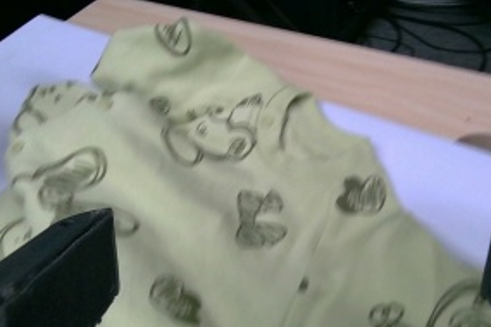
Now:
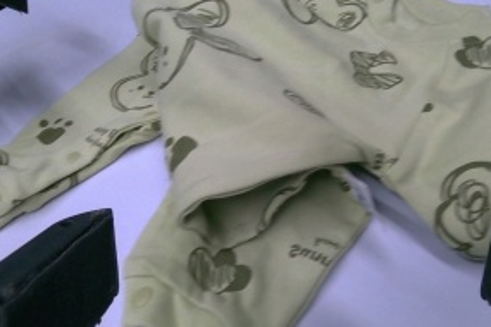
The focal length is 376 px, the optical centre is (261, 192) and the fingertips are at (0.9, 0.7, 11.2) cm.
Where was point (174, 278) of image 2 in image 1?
out of view
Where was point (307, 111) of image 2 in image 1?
[172, 320]
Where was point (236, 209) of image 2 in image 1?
out of view
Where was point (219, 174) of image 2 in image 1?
out of view
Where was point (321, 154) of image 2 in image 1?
out of view
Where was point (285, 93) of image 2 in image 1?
[151, 294]
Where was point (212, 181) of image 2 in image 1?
out of view
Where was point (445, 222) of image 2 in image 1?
out of view
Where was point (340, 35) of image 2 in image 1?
[228, 171]
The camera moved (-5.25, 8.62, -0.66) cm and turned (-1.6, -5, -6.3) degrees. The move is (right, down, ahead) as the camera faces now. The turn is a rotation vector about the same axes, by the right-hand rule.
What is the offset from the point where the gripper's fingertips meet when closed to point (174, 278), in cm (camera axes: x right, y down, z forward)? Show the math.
Match in image 1: out of view, so can't triangulate
Estimated depth ≈ 16.5 cm
Right of the camera = (x - centre x) · depth / focal length = (174 - 261) · 16.5 / 376 = -3.8 cm
Down from the camera = (y - centre y) · depth / focal length = (278 - 192) · 16.5 / 376 = 3.8 cm
From the fingertips = (right, down, depth) - fingertips = (-3.8, 3.8, 16.5) - (0.9, 0.7, 11.2) = (-4.7, 3.1, 5.3) cm
Would the fingertips close on that exact spot? no
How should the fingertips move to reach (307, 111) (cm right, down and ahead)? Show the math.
Match in image 1: (172, 320)
Lens distortion: small
With the camera's turn undone = (172, 320) rotated by (1.6, 5, 6.3) degrees = (194, 298)
Parallax in y = 298 - 111 = 187 px
Pixels from centre = 298 - 192 = 106 px
Depth = (focal length · move down - pixels from centre · move ahead) / parallax = (376 · 8.62 - 106 · (-0.66)) / 187 = (3241.12 - (-69.96)) / 187 = 3311.08 / 187 = 17.7 cm
Right of the camera = (x - centre x) · depth / focal length = (307 - 261) · 17.7 / 376 = 2.2 cm
Down from the camera = (y - centre y) · depth / focal length = (111 - 192) · 17.7 / 376 = -3.8 cm
From the fingertips = (right, down, depth) - fingertips = (2.2, -3.8, 17.7) - (0.9, 0.7, 11.2) = (1.3, -4.5, 6.5) cm
Would the fingertips close on that exact spot? no
